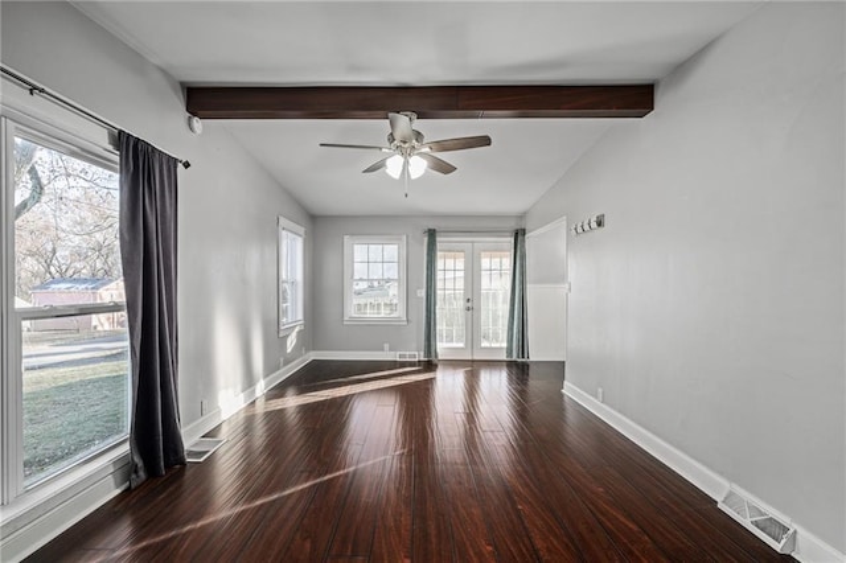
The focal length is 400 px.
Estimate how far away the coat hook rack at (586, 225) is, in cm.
392.5
